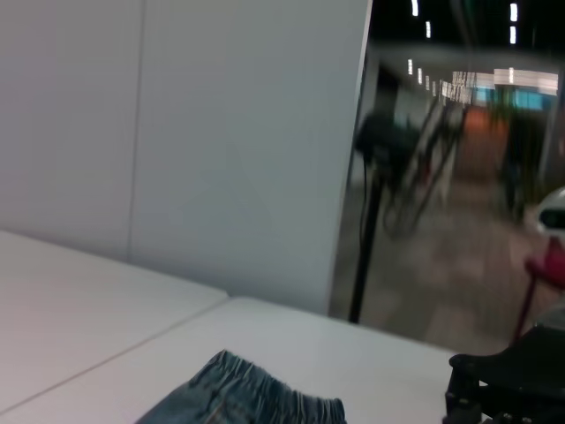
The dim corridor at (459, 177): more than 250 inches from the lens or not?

No

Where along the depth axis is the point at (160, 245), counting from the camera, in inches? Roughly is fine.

39 inches

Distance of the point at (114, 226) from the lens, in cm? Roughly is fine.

101 centimeters

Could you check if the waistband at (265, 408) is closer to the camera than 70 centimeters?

Yes

